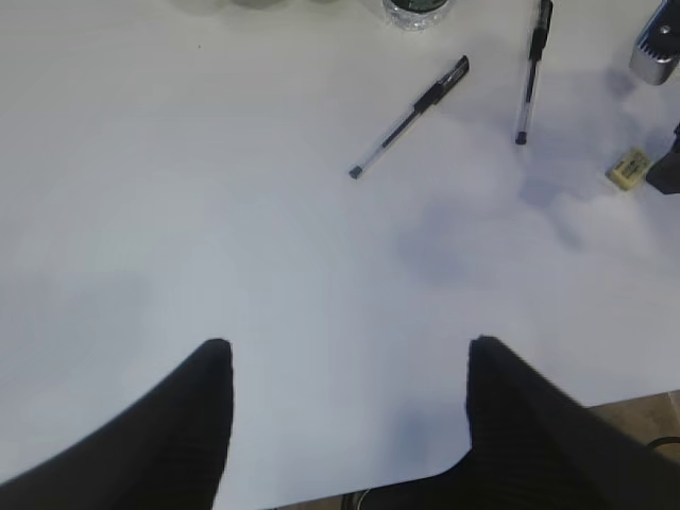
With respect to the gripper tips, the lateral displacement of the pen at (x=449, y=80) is 4 inches to the right.
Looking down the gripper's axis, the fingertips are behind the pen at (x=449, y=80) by 15 inches.
